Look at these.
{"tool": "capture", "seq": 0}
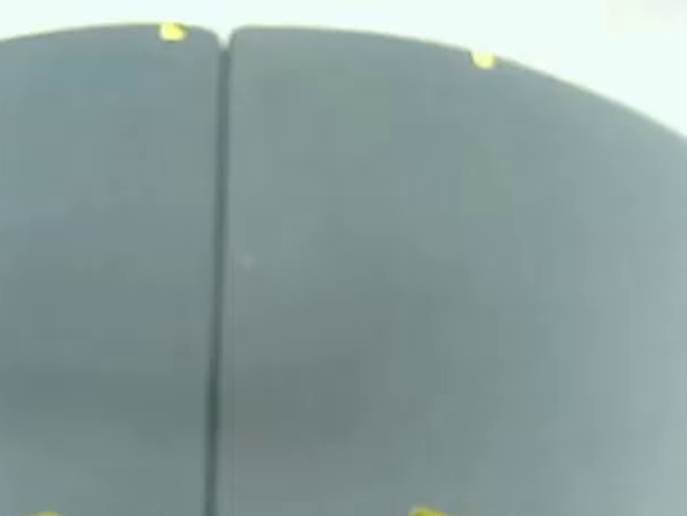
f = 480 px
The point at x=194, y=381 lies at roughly 30.7 centimeters from the camera.
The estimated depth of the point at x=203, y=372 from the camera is 31.0 centimeters.
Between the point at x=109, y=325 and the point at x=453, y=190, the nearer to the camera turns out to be the point at x=109, y=325.
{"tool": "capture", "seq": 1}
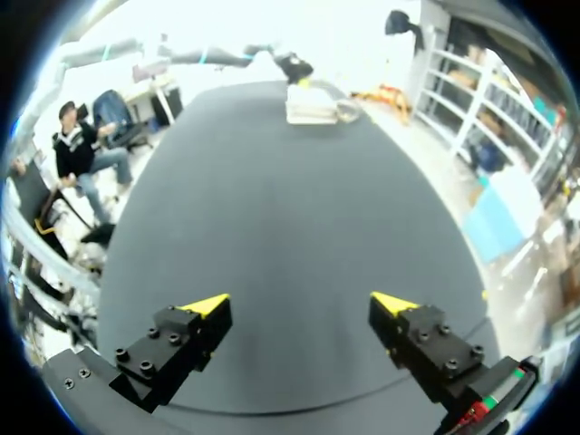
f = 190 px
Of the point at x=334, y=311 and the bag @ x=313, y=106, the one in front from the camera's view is the point at x=334, y=311.
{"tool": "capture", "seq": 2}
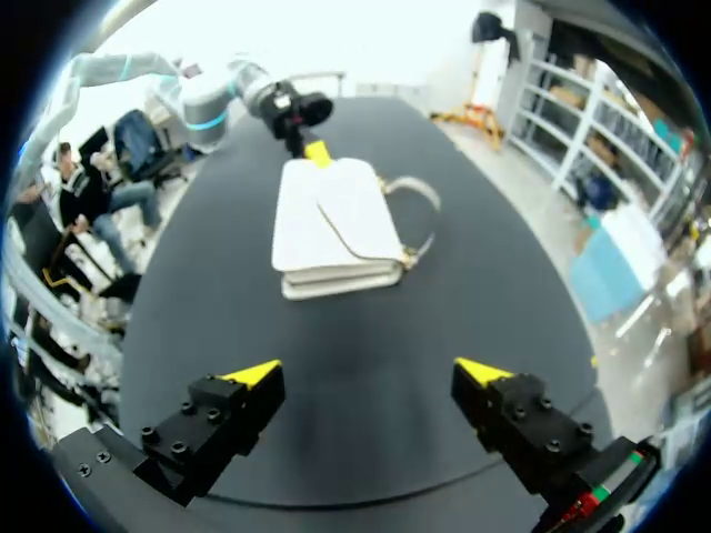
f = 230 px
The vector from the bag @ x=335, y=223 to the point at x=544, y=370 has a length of 31.5 centimeters.
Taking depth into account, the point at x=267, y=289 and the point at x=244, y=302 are 3.3 centimeters apart.
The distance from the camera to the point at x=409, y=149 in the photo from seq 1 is 195.8 centimeters.
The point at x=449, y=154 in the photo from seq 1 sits 207.8 centimeters from the camera.
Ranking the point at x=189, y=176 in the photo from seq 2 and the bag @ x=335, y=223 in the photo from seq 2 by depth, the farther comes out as the point at x=189, y=176 in the photo from seq 2.
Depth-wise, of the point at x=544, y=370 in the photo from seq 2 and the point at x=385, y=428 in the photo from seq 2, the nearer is the point at x=385, y=428 in the photo from seq 2.
